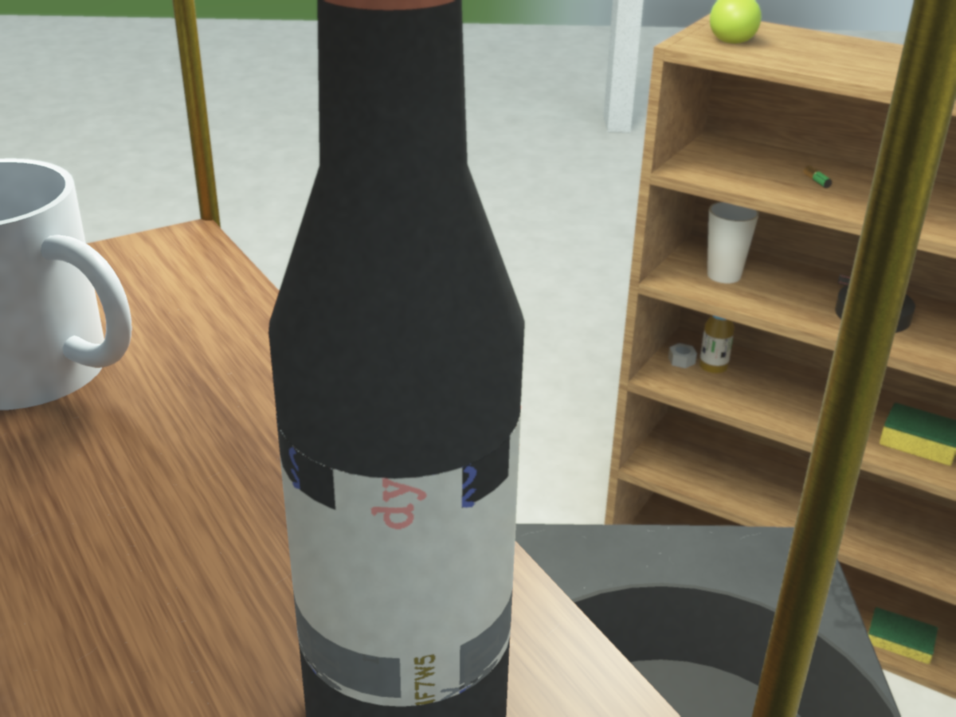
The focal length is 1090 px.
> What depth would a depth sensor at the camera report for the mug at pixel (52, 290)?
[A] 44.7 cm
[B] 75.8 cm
A
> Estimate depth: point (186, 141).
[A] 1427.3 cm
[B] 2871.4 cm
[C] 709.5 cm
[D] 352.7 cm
D
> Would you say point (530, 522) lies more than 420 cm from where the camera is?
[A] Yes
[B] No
B
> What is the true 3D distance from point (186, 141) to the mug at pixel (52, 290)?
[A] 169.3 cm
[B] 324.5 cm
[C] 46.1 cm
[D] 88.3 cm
B
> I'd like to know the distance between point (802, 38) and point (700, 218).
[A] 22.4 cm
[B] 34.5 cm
B
